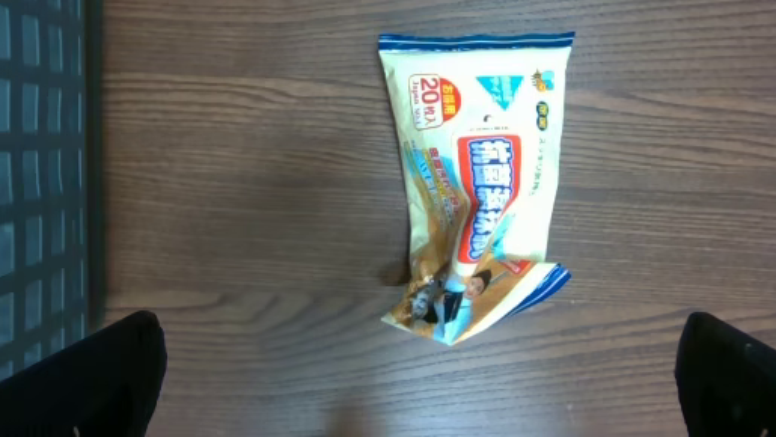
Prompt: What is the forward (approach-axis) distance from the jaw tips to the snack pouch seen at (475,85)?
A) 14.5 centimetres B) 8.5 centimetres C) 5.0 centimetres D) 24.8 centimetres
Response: D

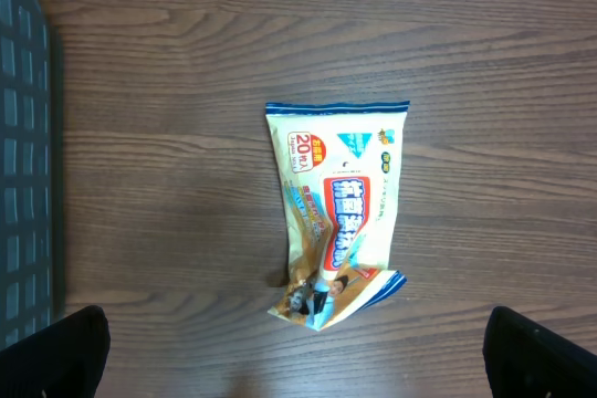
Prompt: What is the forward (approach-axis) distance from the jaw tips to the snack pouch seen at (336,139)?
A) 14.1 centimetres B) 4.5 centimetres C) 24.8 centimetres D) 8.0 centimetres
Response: C

